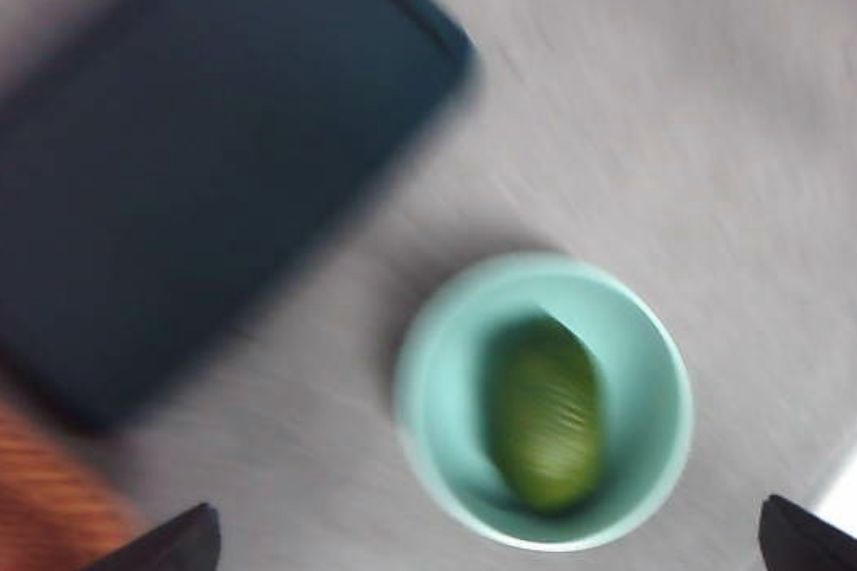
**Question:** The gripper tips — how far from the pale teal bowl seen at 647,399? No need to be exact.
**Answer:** 22cm

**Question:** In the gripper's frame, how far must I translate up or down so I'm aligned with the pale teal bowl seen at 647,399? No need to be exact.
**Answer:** 7cm down

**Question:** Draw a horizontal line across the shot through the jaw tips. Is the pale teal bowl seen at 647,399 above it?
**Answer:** yes

